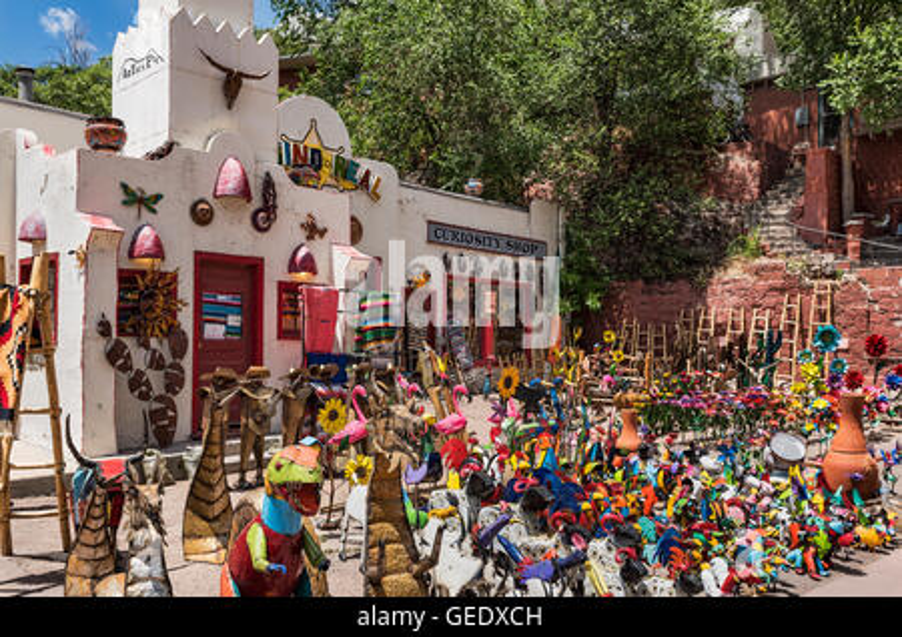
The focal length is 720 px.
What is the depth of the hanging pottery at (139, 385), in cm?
765.2
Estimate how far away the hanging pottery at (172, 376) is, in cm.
791.4
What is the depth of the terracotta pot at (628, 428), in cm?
584.8
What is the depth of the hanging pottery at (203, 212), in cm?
827.3
